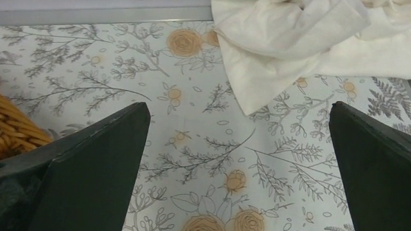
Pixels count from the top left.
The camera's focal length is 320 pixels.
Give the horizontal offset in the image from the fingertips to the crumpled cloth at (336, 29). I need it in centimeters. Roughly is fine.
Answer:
Right: 9 cm.
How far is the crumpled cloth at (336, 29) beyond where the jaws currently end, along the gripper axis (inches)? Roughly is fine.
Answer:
5 in.
